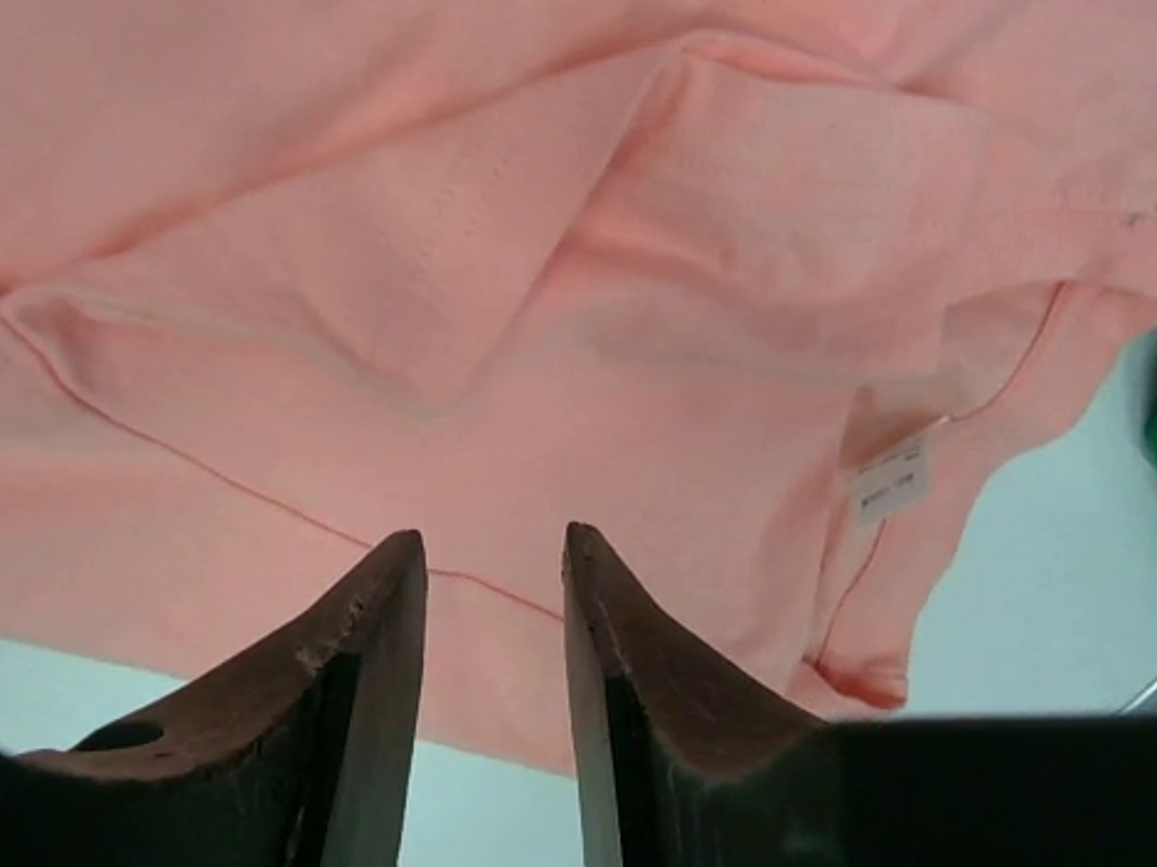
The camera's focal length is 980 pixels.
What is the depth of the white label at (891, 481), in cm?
26.2
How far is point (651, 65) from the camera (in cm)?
20.5
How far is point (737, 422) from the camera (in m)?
0.260
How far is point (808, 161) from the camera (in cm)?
22.3
